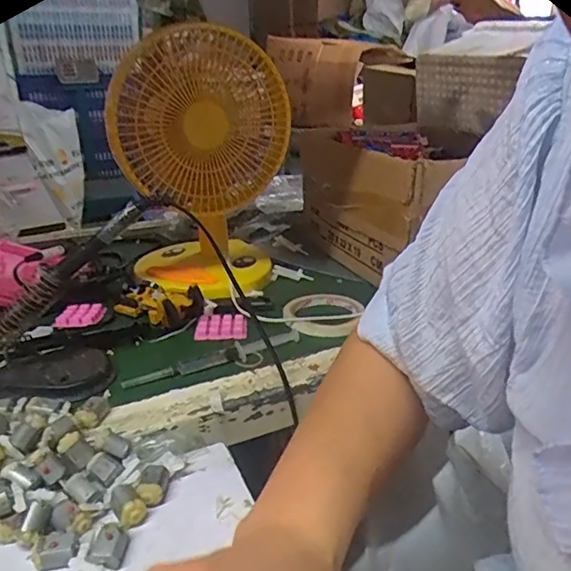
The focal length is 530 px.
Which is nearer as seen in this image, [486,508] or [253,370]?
[253,370]

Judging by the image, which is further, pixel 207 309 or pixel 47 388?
pixel 207 309

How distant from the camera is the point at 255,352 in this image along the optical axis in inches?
22.48

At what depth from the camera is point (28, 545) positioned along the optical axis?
1.159 ft

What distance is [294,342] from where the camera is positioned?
0.597 metres

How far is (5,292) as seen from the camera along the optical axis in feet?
2.186

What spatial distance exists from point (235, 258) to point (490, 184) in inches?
20.78

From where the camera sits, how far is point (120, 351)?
0.582 m

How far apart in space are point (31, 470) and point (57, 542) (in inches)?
2.81

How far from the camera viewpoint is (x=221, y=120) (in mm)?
681

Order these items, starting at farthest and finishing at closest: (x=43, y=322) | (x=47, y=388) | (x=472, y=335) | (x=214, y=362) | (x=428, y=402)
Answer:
(x=43, y=322) → (x=214, y=362) → (x=47, y=388) → (x=428, y=402) → (x=472, y=335)

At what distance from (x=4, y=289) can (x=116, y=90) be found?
28.6 cm

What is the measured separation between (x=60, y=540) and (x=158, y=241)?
0.661 m

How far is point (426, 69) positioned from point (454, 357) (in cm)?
104.2

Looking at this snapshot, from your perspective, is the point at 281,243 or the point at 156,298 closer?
the point at 156,298

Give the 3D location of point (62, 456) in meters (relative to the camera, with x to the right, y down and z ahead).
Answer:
(-0.171, 0.131, 0.407)

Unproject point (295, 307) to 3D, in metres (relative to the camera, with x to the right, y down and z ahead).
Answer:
(0.012, 0.027, 0.665)

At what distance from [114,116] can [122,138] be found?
0.079 feet

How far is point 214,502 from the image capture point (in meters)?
0.392

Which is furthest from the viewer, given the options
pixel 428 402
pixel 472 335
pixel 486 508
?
pixel 486 508

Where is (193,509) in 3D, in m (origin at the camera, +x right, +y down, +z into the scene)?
(-0.067, 0.163, 0.388)

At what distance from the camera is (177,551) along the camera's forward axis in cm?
36.0

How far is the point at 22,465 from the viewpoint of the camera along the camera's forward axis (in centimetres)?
39.8
